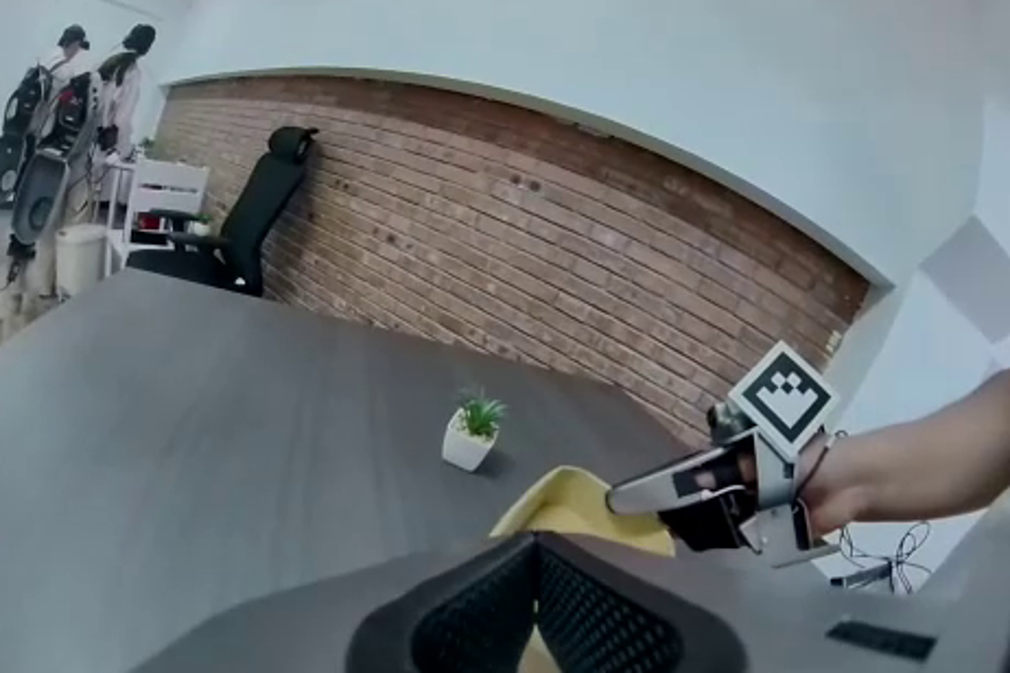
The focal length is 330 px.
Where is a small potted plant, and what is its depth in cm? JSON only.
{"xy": [471, 435], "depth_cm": 35.0}
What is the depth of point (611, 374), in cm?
101.3
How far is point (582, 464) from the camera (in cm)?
48.6
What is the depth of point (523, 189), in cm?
97.9
